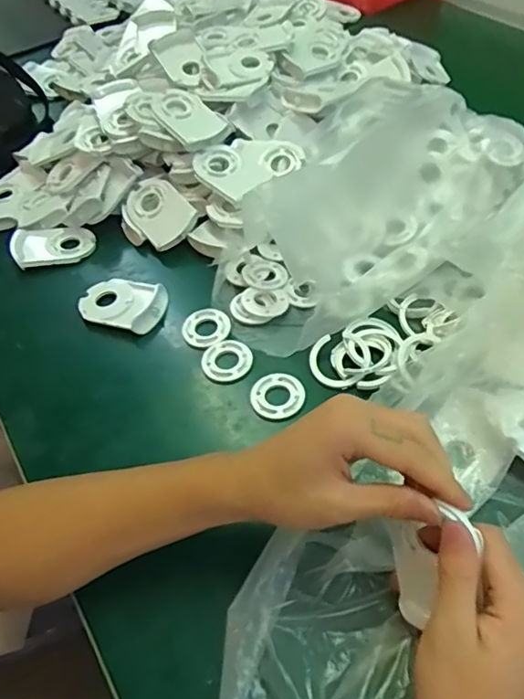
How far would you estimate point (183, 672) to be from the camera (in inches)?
14.05

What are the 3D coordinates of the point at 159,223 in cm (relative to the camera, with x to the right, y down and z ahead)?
(-11.0, -13.5, 61.0)

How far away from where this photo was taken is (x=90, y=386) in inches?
19.71

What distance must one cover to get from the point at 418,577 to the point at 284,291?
289 millimetres

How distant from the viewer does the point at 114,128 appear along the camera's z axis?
2.062 feet

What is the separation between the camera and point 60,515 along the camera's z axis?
35.8 centimetres

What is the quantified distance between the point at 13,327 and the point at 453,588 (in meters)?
0.456

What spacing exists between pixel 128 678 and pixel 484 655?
21.3cm

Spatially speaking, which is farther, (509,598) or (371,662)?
(371,662)

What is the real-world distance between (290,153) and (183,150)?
11.8 cm

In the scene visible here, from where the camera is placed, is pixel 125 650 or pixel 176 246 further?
pixel 176 246

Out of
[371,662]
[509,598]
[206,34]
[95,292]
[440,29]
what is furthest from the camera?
[440,29]

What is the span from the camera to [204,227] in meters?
0.627

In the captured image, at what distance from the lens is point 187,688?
351 mm

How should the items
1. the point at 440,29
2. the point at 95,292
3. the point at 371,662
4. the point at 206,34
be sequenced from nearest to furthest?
the point at 371,662, the point at 95,292, the point at 206,34, the point at 440,29

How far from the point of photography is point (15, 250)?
0.607 meters

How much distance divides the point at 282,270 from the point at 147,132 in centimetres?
21.6

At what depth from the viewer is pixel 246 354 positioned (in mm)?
505

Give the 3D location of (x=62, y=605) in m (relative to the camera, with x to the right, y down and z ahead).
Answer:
(-0.385, 0.493, 1.111)

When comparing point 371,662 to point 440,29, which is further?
point 440,29

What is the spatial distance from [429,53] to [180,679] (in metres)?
0.837

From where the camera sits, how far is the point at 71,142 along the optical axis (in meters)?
0.674

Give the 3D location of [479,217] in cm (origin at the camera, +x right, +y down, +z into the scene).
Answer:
(21.2, -12.9, 55.0)
